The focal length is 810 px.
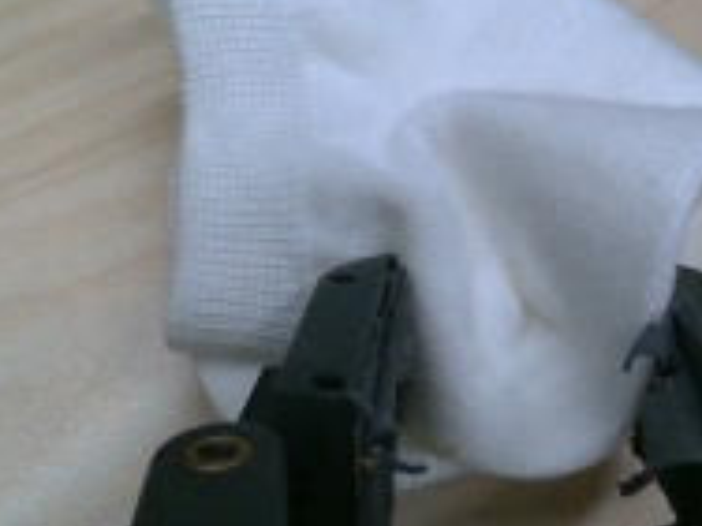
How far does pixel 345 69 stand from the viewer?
0.098 m

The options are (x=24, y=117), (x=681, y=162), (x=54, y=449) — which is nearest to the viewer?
(x=681, y=162)

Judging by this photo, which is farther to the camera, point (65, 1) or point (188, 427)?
point (65, 1)

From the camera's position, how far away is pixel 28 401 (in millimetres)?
109

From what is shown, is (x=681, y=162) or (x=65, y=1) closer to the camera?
(x=681, y=162)

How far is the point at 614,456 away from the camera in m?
0.103

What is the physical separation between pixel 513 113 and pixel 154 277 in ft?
0.185

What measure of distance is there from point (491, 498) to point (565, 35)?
2.49 inches

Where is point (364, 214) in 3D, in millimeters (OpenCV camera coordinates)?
(2, -6, 94)

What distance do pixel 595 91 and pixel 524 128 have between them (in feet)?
0.064

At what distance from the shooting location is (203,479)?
0.066 m

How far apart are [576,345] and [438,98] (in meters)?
0.034

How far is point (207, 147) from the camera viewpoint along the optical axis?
93mm

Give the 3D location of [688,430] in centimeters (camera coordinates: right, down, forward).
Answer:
(3.3, 1.6, 7.4)

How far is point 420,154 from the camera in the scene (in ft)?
0.313

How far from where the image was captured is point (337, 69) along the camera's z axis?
9.8 cm

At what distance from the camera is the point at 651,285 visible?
8.4 centimetres

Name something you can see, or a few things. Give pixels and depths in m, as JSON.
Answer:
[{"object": "folded sock", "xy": [446, 154], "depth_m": 0.096}]
